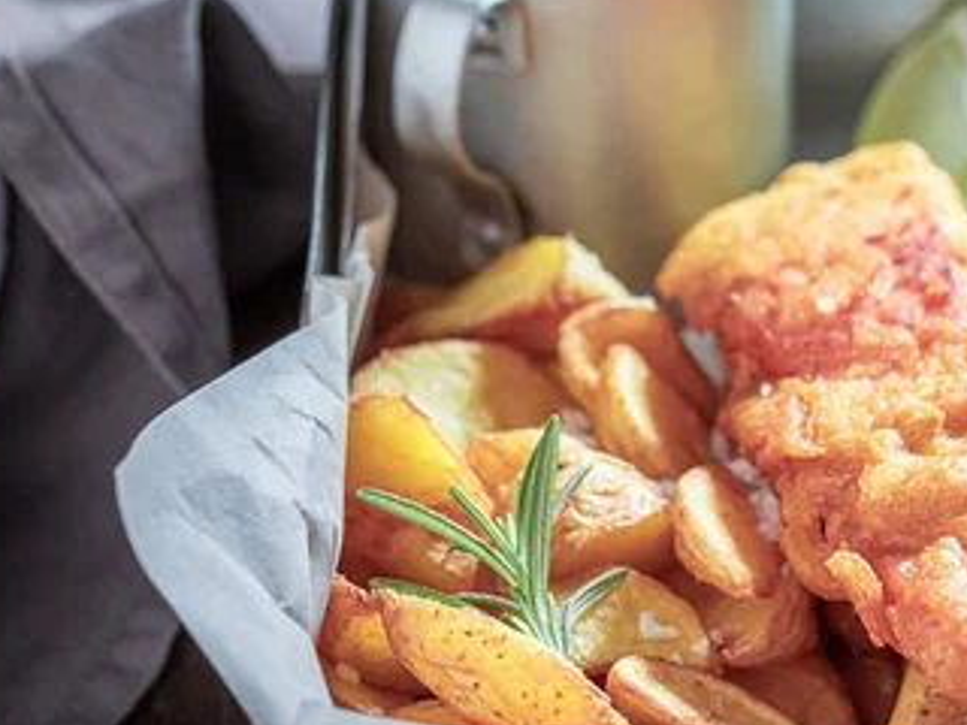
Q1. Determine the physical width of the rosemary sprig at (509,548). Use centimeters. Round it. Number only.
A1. 4

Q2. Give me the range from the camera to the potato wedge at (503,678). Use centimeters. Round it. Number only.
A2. 61

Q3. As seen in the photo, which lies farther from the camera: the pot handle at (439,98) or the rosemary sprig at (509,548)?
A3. pot handle

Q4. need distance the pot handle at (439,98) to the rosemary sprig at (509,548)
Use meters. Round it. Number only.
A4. 0.13

